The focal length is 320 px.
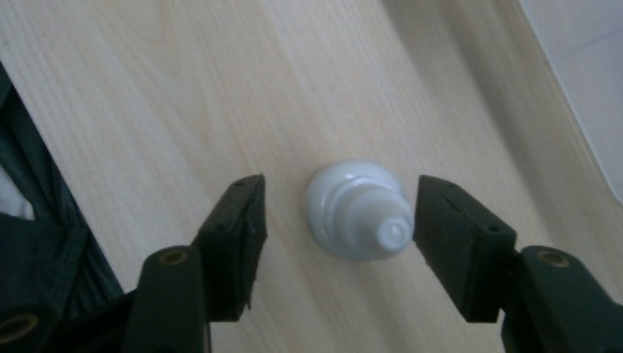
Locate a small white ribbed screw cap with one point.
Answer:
[357, 211]

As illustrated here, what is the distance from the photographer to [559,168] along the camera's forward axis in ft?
0.48

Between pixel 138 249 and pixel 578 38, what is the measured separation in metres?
0.22

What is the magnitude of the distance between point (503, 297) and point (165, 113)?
13.5cm

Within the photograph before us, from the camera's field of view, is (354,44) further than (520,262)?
Yes

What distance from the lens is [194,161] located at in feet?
0.45

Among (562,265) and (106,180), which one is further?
(106,180)

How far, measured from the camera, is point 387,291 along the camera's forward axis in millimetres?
143

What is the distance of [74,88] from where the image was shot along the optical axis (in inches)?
5.27

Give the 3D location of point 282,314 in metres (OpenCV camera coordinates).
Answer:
(-0.012, 0.061, 0.141)

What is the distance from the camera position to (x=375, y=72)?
0.14 metres

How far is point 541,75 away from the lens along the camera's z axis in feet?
0.48

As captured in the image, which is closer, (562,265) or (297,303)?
(562,265)

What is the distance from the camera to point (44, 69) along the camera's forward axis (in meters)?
0.13

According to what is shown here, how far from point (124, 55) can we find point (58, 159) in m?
0.05

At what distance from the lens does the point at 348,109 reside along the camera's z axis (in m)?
0.14

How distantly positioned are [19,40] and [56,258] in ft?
0.52

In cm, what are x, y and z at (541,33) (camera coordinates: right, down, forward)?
(10.6, -6.6, 14.5)
